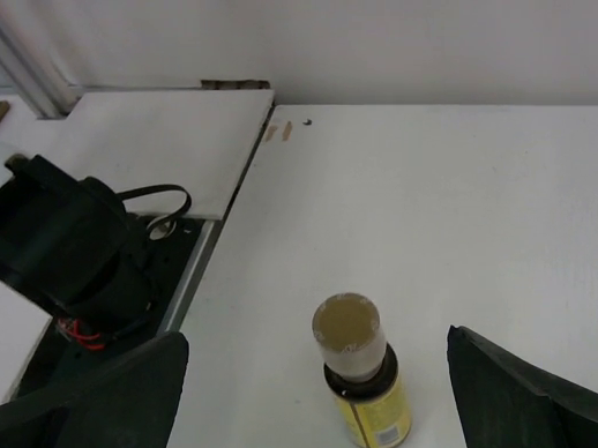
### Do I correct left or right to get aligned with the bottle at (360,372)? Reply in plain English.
Looks like right.

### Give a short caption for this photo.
Capped bottle between dark gripper fingers

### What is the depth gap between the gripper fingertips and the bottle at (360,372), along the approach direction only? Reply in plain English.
Approx. 15 millimeters.

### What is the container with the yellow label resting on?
It is resting on a flat white surface.

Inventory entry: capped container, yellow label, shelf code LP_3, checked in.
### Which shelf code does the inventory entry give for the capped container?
The shelf code given is LP_3.

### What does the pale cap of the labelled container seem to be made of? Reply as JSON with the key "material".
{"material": "plastic"}

